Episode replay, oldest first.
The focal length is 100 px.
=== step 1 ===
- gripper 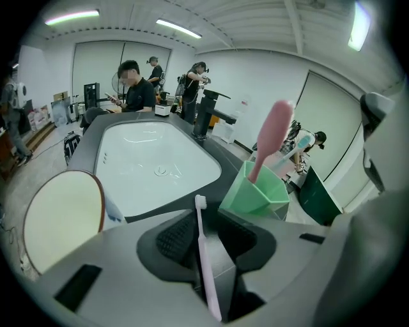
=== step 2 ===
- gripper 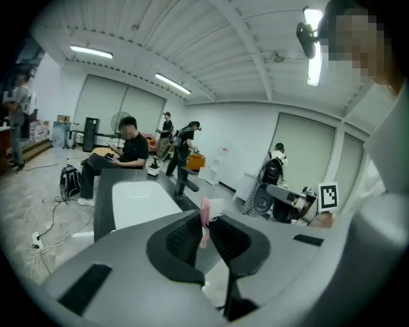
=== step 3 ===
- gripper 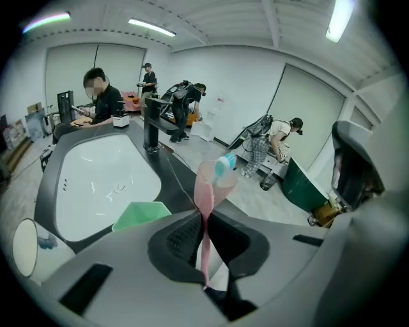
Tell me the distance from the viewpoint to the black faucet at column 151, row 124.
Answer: around 0.28 meters
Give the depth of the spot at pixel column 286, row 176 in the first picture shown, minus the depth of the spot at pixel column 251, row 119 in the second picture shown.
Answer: -0.97 meters
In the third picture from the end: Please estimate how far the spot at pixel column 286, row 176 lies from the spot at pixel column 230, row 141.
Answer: around 1.62 meters
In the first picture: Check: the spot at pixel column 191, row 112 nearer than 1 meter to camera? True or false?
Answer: false
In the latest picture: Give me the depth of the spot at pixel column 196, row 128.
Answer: around 2.50 meters
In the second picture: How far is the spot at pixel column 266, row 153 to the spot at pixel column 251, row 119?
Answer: around 1.09 meters
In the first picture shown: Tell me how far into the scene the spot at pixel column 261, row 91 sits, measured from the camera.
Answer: around 1.87 meters
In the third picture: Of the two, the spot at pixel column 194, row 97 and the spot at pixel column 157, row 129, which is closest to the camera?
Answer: the spot at pixel column 157, row 129
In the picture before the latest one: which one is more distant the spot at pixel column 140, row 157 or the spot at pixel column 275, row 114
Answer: the spot at pixel column 275, row 114
